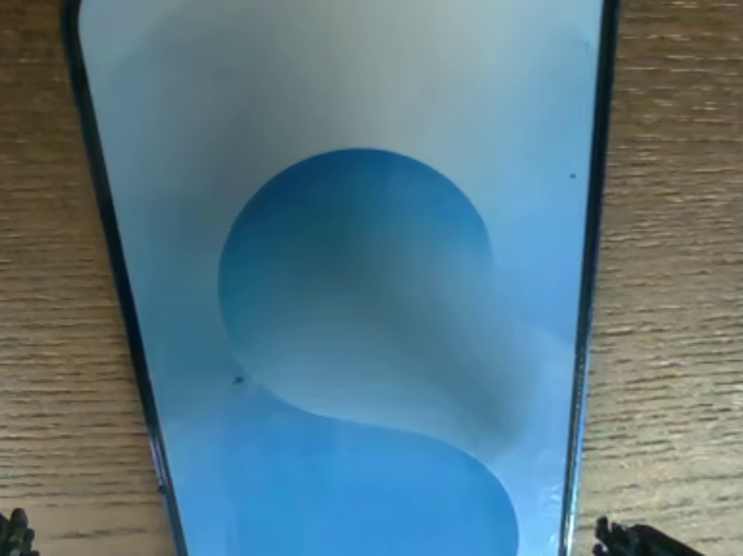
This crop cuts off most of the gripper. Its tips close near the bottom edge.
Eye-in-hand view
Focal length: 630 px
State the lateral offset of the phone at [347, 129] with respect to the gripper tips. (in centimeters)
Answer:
0.4 centimetres right
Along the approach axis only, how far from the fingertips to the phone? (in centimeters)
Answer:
Approximately 2.6 centimetres
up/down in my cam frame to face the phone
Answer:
Up
